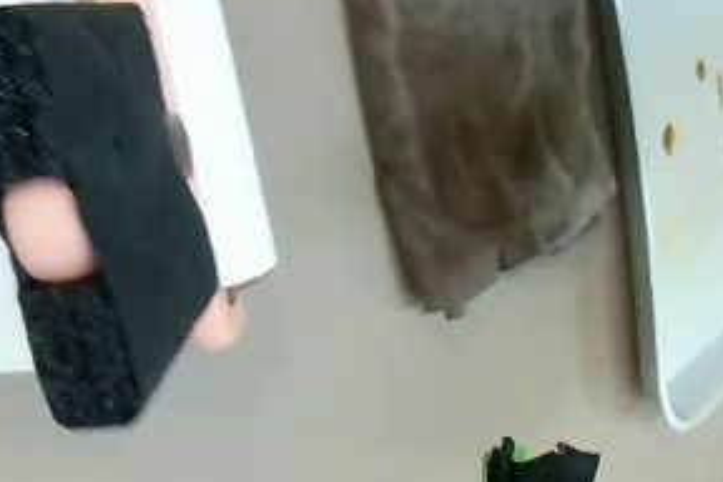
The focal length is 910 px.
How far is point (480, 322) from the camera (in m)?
0.459
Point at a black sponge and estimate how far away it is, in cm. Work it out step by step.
Pixel: (53, 91)
Edges: (31, 7), (146, 399)
Span in the image = sqrt((146 - 31)^2 + (399 - 7)^2) = 409 px
Physical span: about 7.5 cm
Distance from the camera = focal length * physical span / span in the image = 910 * 7.5 / 409 = 16.7 cm
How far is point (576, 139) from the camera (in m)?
0.463
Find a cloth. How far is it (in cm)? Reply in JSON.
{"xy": [473, 46], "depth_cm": 41.9}
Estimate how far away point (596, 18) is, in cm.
49.9
